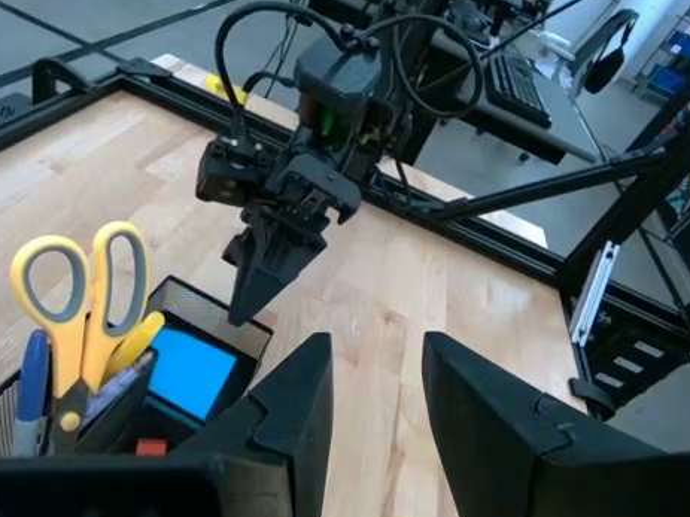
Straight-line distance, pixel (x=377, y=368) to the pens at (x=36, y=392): 0.310 metres.
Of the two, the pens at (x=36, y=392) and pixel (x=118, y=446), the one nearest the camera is the pens at (x=36, y=392).
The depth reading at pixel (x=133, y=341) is 0.278 metres.
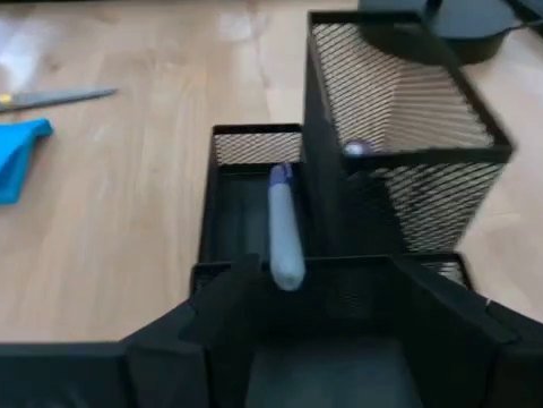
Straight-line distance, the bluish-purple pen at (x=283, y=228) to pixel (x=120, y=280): 0.102 metres.
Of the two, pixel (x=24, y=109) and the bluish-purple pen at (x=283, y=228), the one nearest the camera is the bluish-purple pen at (x=283, y=228).
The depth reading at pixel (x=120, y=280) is 0.189 metres.
